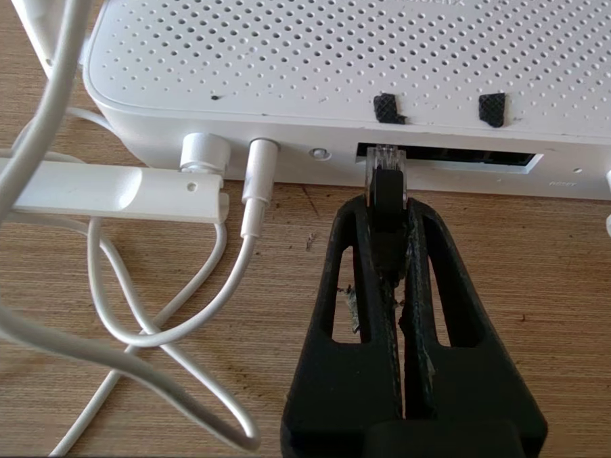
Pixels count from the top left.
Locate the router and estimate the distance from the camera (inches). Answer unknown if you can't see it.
x=415, y=56, 5 inches

